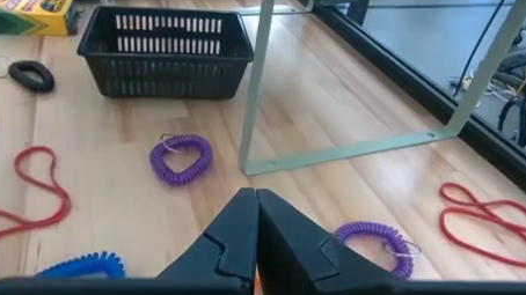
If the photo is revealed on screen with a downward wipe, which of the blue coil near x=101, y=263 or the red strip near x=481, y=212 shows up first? the red strip
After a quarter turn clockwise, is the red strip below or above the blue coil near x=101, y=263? below
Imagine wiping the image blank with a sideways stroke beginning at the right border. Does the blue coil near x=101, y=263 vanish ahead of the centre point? no
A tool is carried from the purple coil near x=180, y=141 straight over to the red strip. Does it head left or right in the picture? right
